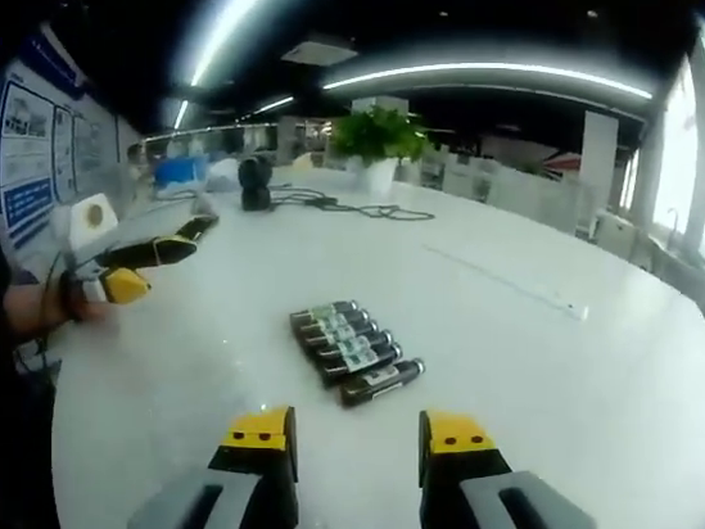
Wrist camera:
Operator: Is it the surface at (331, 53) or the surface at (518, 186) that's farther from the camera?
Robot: The surface at (331, 53) lies farther out.
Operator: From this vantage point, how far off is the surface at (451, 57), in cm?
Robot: I'd estimate 301.4 centimetres.
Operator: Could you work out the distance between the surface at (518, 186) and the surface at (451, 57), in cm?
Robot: Roughly 337.8 centimetres.
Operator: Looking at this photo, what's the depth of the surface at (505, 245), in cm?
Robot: I'd estimate 50.8 centimetres.
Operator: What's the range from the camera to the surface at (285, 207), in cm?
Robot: Approximately 69.9 centimetres.
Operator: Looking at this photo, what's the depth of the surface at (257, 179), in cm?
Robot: The camera is 63.8 centimetres from the surface at (257, 179).
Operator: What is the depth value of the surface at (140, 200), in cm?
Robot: Looks like 94.3 centimetres.
